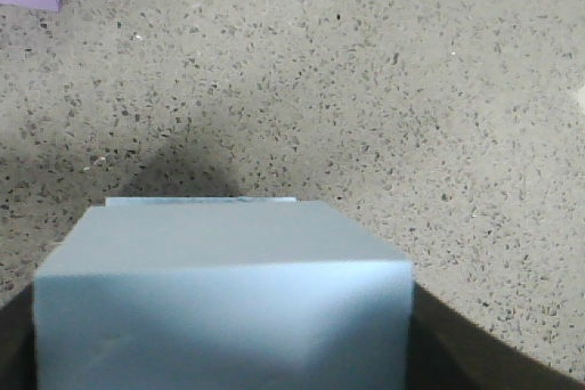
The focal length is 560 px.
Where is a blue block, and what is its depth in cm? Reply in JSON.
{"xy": [216, 336], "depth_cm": 9.0}
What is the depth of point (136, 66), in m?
0.232
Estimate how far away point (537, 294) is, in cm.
25.7
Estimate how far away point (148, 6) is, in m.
0.235
